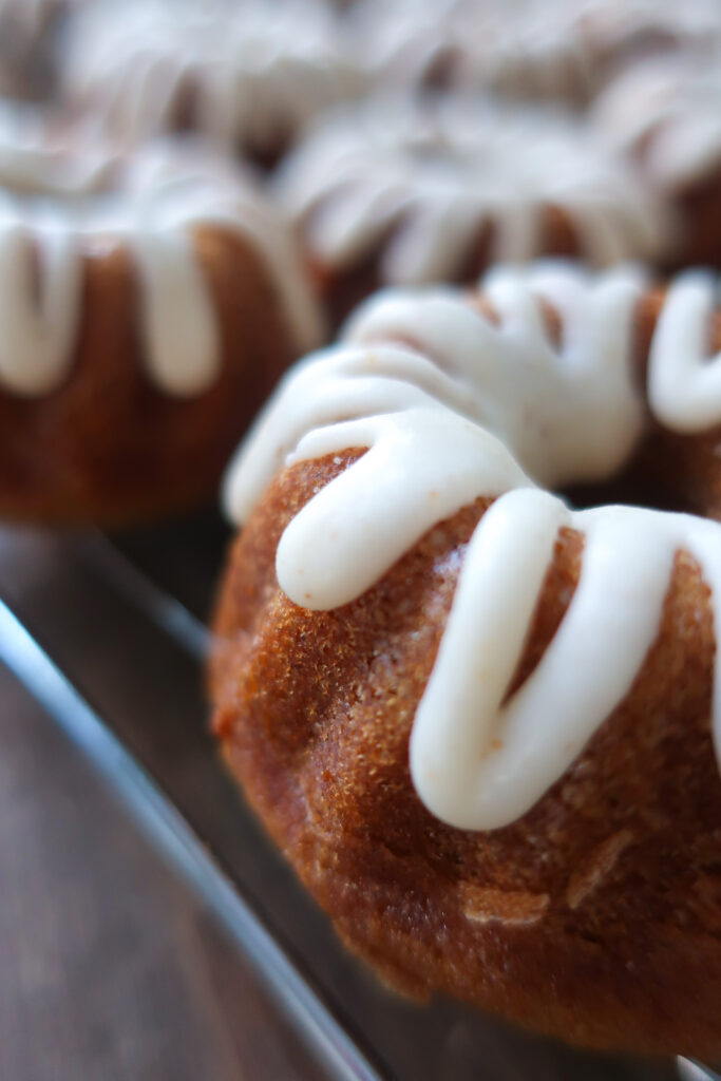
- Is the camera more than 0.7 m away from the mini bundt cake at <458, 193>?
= no
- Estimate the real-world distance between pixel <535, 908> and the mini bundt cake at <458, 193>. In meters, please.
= 0.171
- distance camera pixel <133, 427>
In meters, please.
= 0.279
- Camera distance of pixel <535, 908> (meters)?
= 0.206
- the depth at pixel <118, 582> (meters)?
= 0.305
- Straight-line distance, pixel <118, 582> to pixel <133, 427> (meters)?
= 0.041
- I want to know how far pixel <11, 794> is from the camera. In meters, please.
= 0.271
